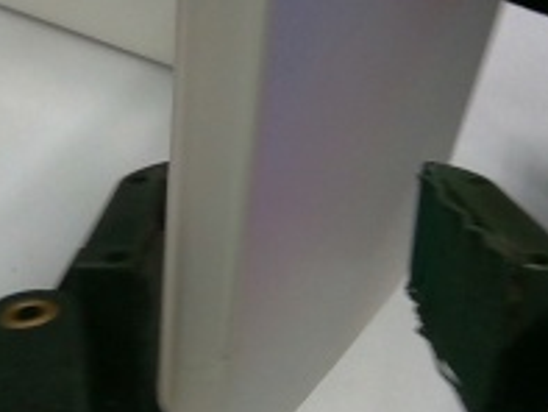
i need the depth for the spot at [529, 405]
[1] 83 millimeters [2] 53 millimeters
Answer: 1
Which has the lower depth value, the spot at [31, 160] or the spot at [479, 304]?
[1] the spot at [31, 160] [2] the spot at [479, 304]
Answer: 2
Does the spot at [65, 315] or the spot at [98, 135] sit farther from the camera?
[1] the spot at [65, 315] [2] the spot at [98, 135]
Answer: 2
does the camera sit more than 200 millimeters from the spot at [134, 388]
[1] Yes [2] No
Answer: 2
